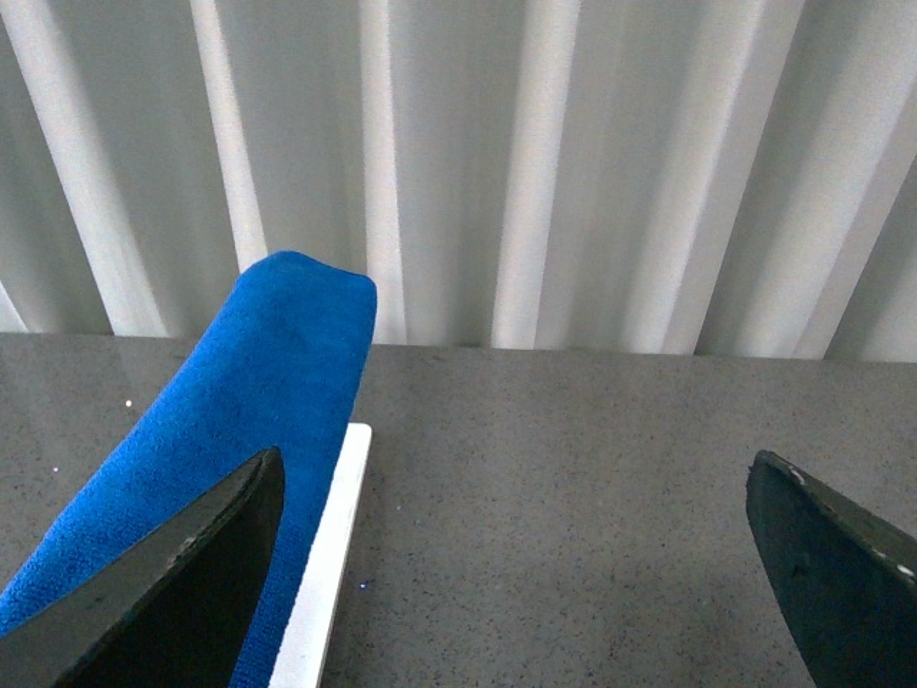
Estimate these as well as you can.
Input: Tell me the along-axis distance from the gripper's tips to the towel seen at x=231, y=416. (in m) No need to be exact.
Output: 0.16 m
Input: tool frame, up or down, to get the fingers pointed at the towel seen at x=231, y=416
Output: down
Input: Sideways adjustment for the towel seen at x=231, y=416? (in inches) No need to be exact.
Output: 5 in left
